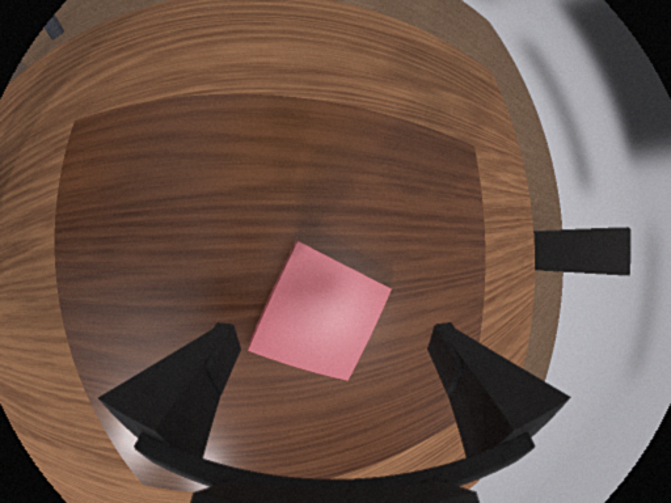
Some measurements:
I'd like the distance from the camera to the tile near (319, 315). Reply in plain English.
Looking through the camera, the tile near (319, 315) is about 12.7 centimetres away.
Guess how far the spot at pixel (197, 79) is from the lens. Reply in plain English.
The spot at pixel (197, 79) lies at roughly 10.4 centimetres from the camera.
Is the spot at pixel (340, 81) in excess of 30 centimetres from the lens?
No
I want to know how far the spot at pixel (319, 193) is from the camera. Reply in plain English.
The camera's distance to the spot at pixel (319, 193) comes out to 13.5 centimetres.
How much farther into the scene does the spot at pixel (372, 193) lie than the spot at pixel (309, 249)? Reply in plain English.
The range offset of the spot at pixel (372, 193) beyond the spot at pixel (309, 249) is 2.4 centimetres.
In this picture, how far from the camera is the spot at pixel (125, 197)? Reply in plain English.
The range from the camera to the spot at pixel (125, 197) is 9.2 centimetres.
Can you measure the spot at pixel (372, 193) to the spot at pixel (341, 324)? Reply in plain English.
Taking depth into account, the spot at pixel (372, 193) and the spot at pixel (341, 324) are 8.7 centimetres apart.
